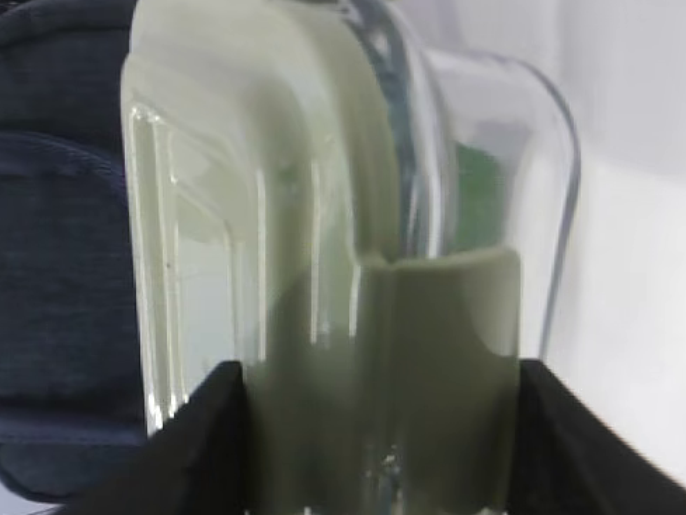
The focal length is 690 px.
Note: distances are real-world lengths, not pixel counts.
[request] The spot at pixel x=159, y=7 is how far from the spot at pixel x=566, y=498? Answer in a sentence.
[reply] My estimate is 11.6 cm.
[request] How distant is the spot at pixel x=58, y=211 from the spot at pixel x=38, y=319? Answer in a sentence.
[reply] It comes to 4.5 cm.
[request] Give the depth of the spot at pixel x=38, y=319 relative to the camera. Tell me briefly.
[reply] Depth: 28.3 cm.
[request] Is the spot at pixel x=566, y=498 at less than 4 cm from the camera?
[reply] No.
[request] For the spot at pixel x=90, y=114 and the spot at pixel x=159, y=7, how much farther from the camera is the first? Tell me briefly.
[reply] 13.7 cm behind.
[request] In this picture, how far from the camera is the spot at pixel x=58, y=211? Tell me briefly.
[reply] Depth: 27.4 cm.
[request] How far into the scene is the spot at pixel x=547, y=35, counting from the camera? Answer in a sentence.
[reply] The depth is 26.3 cm.
